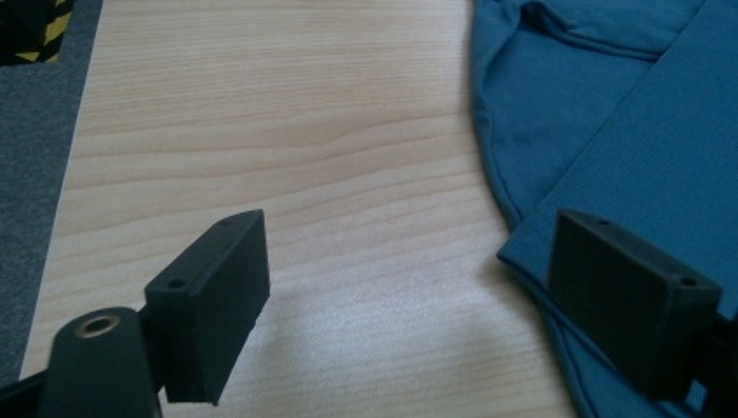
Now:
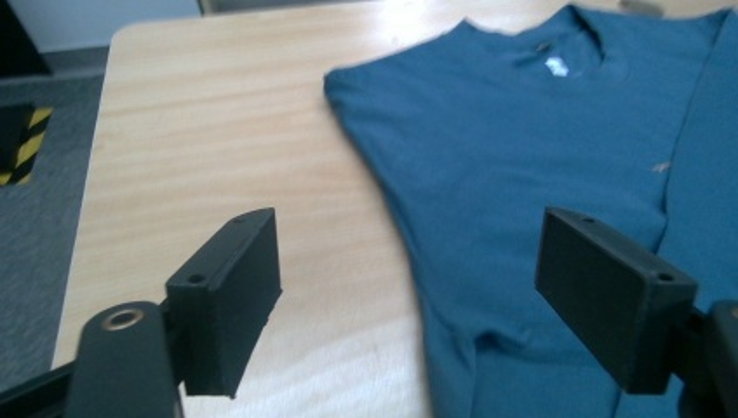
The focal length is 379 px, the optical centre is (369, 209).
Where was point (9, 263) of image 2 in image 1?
[42, 138]
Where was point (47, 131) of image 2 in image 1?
[73, 12]
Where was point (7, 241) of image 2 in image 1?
[39, 117]
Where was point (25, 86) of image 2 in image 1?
out of view
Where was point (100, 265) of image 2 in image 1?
[128, 33]
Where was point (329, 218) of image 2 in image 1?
[381, 18]
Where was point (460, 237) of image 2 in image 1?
[530, 47]
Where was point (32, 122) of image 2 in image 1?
[58, 1]
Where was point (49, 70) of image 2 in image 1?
out of view
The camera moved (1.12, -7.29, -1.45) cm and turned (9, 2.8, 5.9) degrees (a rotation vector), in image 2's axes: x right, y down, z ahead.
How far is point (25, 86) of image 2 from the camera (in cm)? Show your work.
Match in image 1: out of view, so can't triangulate
Estimated depth ~ 122.7 cm
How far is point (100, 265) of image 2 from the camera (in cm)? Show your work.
Match in image 1: (128, 33)
Lens distortion: small
Without the rotation = (128, 33) rotated by (-9, -2.8, -5.9) degrees = (101, 122)
Disparity in y = 122 - 265 = -143 px
Pixels from centre = 122 - 209 = -87 px
Depth = (focal length * move down - pixels from centre * move ahead) / disparity = (379 * (-7.29) - (-87) * (-1.45)) / (-143) = (-2762.91 - 126.15) / (-143) = -2889.06 / (-143) = 20.2 cm
